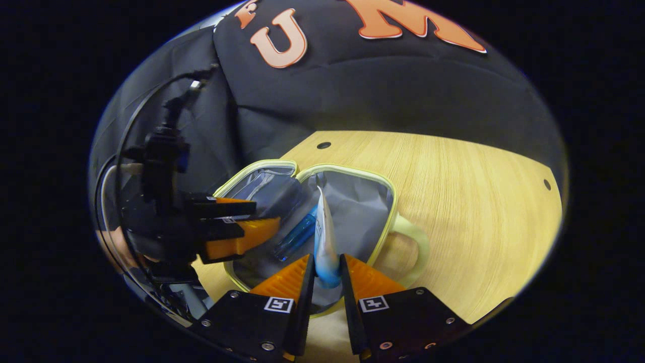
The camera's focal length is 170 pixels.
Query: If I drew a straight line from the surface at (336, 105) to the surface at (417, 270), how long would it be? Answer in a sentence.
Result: The surface at (417, 270) lies at a distance from the surface at (336, 105) of about 587 millimetres.
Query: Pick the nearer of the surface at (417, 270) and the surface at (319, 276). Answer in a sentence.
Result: Depth-wise, of the surface at (417, 270) and the surface at (319, 276), the nearer is the surface at (319, 276).
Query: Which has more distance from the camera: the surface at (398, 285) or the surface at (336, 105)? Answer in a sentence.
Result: Between the surface at (336, 105) and the surface at (398, 285), the one lying at greater depth is the surface at (336, 105).
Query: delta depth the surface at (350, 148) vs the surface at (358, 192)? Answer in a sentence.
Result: From the camera, the surface at (350, 148) is more distant than the surface at (358, 192) by 198 millimetres.
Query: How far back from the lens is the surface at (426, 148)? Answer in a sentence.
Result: The camera is separated from the surface at (426, 148) by 401 millimetres.
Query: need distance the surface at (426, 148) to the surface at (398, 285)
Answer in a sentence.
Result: The distance from the surface at (426, 148) to the surface at (398, 285) is 455 millimetres.
